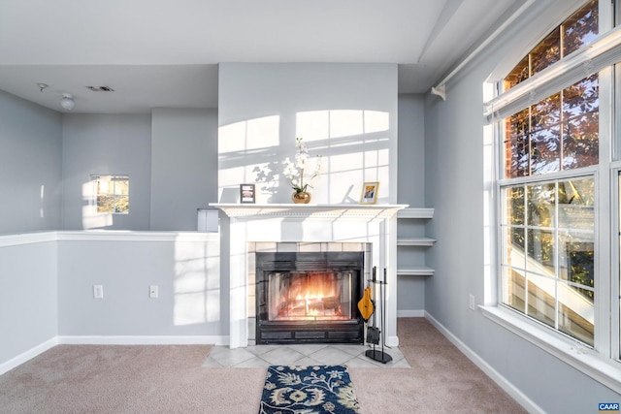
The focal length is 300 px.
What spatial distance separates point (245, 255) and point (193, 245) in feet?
1.67

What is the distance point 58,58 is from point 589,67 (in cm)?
406

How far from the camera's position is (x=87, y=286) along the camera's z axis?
287 centimetres

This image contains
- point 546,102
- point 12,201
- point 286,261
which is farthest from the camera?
point 12,201

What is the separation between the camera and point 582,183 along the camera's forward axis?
1678mm

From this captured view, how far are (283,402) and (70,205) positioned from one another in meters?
4.45

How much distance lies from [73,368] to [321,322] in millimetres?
2047

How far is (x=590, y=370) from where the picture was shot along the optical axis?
148 cm

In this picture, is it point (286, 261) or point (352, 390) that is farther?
point (286, 261)

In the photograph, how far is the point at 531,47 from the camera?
6.82 feet

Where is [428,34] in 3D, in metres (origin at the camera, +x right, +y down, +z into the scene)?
(0.99, -1.45, 2.56)

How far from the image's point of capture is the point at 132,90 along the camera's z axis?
3.59 metres

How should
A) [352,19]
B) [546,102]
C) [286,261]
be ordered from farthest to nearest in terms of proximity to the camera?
[286,261]
[352,19]
[546,102]

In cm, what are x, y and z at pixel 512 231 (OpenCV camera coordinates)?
(152, 18, 228)

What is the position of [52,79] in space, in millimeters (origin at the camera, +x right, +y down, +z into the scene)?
(-2754, -1369, 3250)

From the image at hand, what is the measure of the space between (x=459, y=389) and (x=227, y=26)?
326cm

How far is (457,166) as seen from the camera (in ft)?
9.51

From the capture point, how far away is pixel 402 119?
3738mm

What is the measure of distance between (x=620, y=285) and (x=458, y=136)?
1.76 metres

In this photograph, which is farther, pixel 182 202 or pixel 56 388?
pixel 182 202

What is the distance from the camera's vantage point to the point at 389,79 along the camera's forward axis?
113 inches

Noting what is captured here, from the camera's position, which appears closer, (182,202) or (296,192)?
(296,192)

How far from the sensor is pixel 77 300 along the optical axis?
9.43 ft
